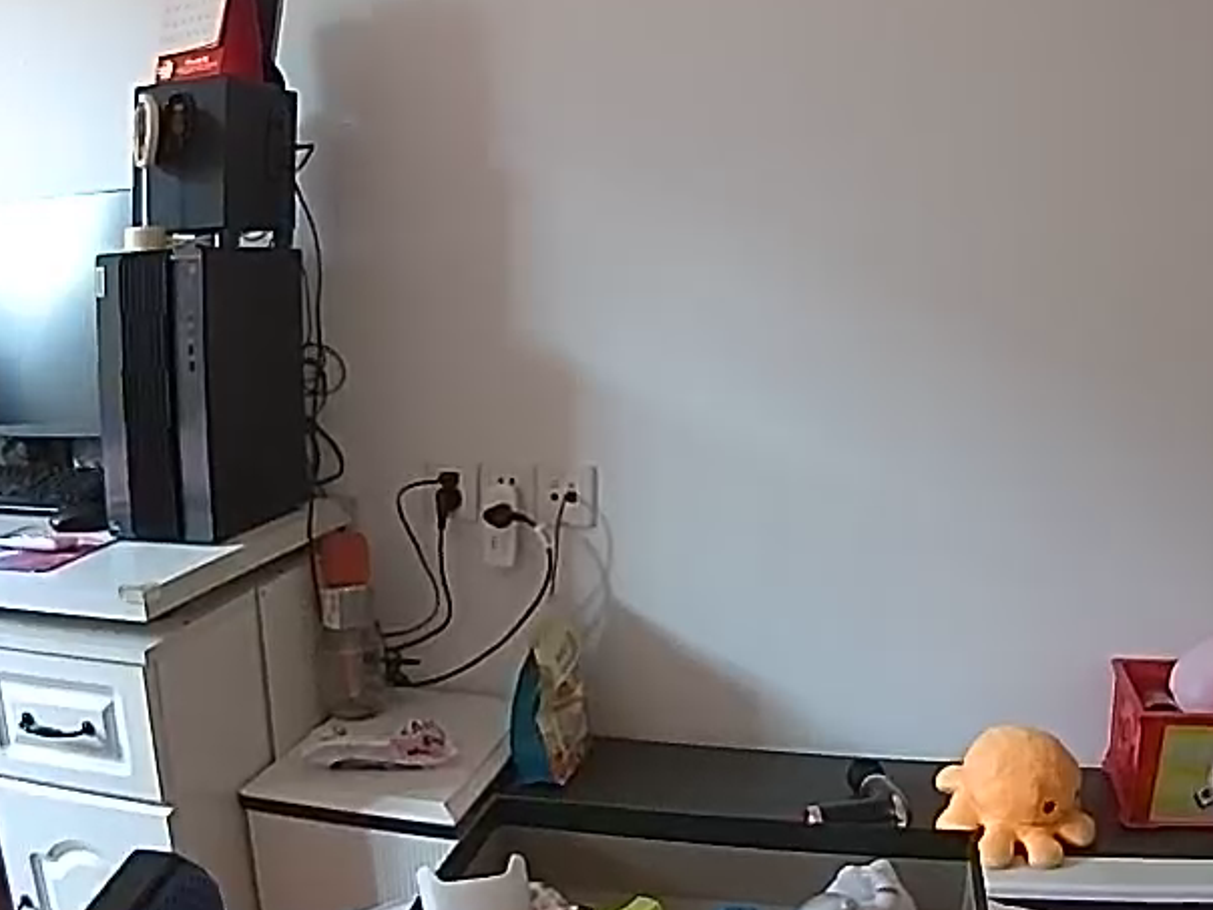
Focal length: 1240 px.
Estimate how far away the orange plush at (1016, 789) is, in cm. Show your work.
Physical span ≈ 15.9 cm
Opposite edges: (1016, 726), (1016, 858)
Span in the image = 858 − 726 = 132 px
Distance = focal length × physical span ÷ span in the image = 1240 × 15.9 ÷ 132 = 149.4 cm
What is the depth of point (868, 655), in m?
1.698
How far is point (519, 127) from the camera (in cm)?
164.4
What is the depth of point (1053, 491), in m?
1.630
